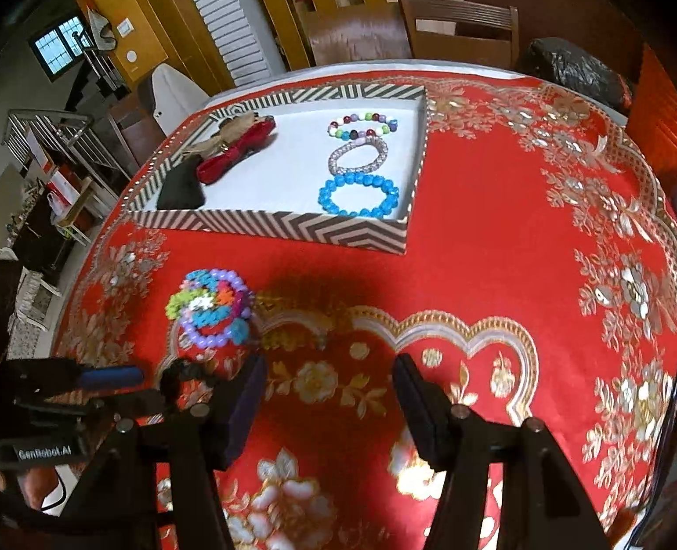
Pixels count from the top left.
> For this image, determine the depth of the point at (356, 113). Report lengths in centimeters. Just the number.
30.0
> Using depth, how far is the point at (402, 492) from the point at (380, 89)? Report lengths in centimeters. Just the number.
38.4
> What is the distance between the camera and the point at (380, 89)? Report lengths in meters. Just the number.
0.272
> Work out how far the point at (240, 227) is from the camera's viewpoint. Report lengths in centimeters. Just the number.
21.4
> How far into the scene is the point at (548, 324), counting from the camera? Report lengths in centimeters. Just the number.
13.8
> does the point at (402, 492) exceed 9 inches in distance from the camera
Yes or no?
No
